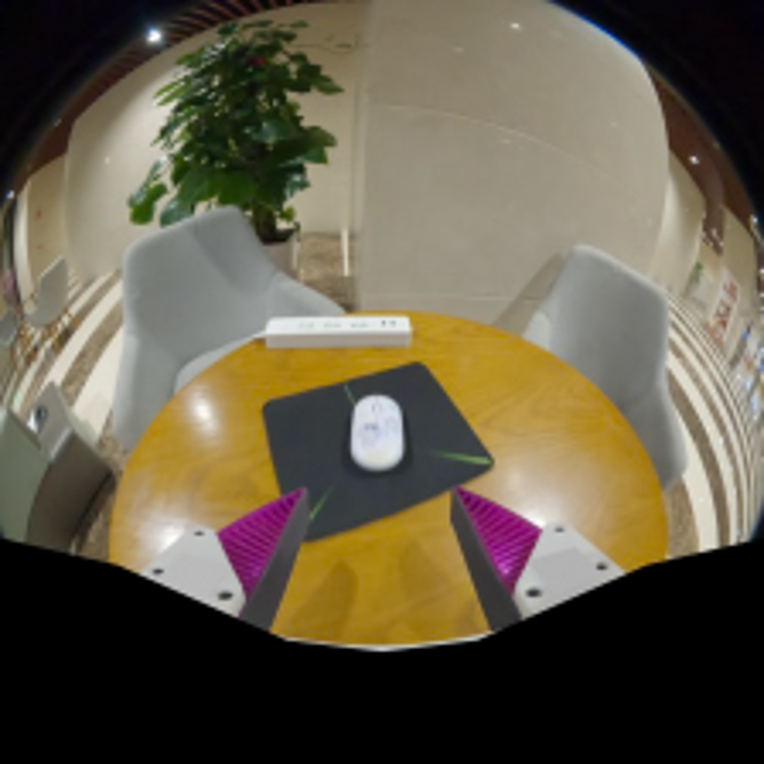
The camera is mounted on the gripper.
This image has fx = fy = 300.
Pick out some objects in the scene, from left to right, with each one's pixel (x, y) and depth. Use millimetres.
1. gray chair: [199, 288]; 823 mm
2. white power strip: [281, 332]; 449 mm
3. black mouse pad: [308, 431]; 356 mm
4. white computer mouse: [376, 421]; 341 mm

